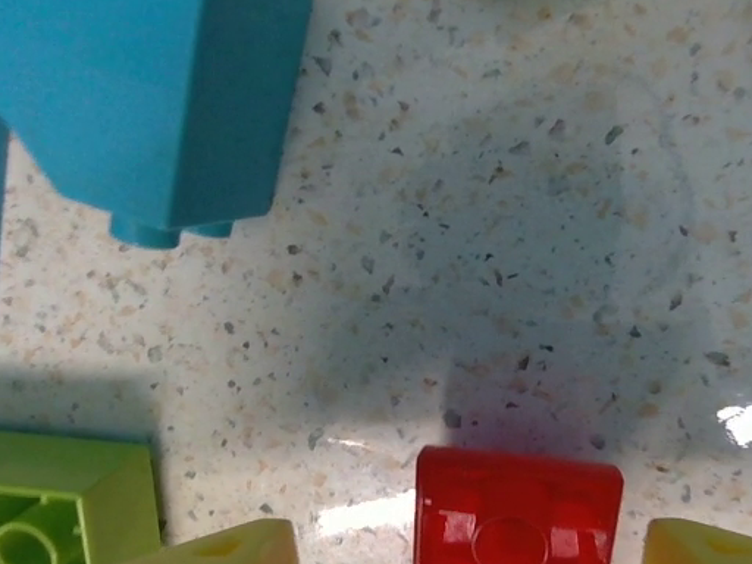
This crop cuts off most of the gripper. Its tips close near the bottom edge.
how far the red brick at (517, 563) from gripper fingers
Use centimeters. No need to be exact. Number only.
1

